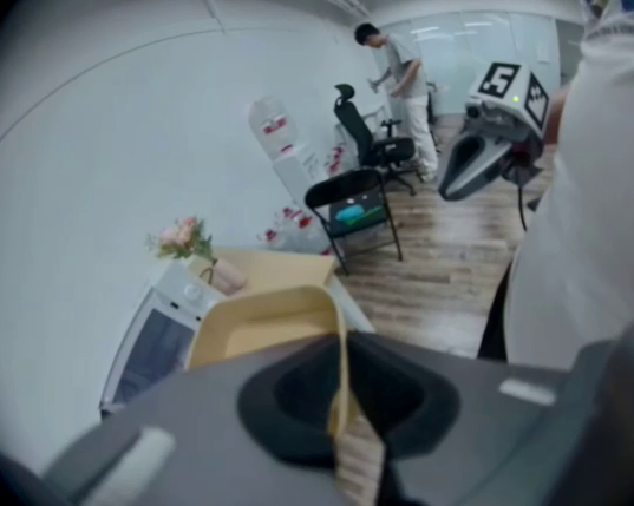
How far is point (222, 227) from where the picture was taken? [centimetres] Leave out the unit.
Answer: 117.9
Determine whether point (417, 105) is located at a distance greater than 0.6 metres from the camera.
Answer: Yes
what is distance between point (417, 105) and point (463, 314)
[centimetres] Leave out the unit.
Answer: 180.8
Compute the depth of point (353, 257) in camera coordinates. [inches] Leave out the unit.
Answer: 56.2
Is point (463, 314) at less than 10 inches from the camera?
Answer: No
